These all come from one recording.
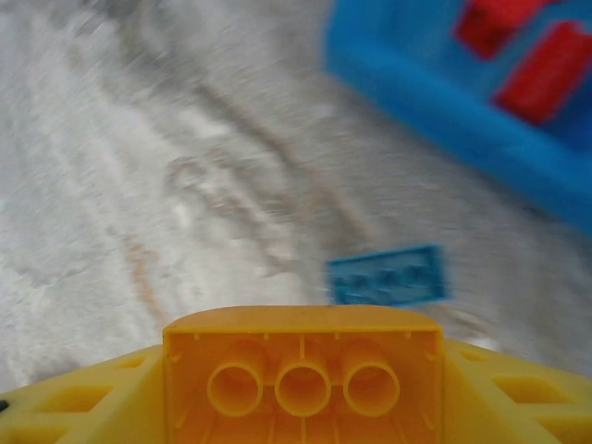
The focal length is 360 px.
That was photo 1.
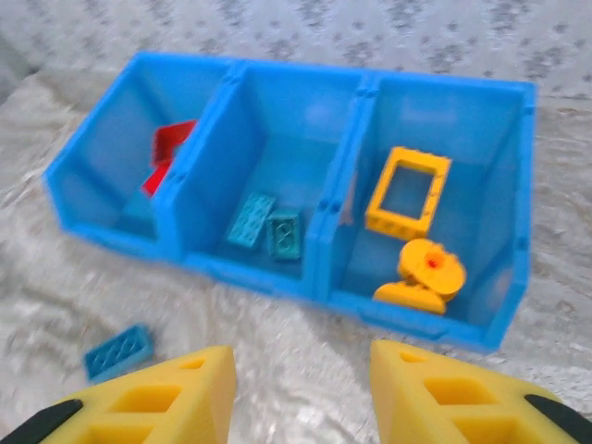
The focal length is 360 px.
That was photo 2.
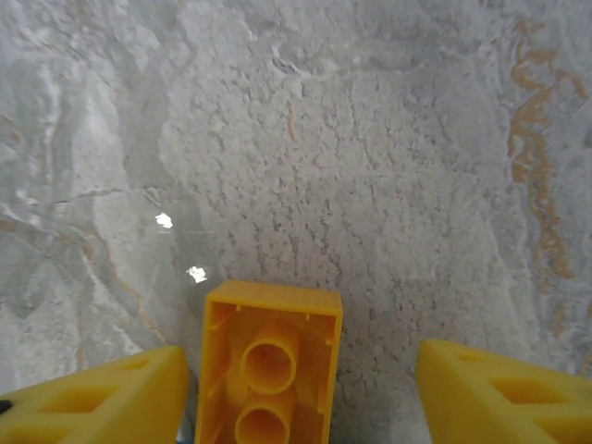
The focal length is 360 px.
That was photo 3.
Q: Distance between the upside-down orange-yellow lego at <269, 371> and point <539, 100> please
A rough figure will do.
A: Around 10 cm.
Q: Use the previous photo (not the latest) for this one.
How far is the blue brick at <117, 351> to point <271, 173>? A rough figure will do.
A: Around 27 cm.
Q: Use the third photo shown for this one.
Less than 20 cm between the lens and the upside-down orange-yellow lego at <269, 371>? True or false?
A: True.
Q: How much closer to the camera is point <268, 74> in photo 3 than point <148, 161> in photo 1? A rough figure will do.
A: 14 cm.
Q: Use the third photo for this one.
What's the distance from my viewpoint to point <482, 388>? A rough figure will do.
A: Around 6 cm.
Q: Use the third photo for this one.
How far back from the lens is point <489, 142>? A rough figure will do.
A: Around 10 cm.
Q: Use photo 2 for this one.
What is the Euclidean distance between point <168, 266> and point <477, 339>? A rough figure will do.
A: Around 33 cm.
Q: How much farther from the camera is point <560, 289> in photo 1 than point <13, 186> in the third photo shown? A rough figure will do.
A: 10 cm.
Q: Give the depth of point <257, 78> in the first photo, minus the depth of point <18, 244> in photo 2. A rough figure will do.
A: -23 cm.
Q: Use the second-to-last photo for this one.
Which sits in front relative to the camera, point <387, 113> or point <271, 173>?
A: Point <387, 113>.
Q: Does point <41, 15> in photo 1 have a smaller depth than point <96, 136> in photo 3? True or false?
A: False.
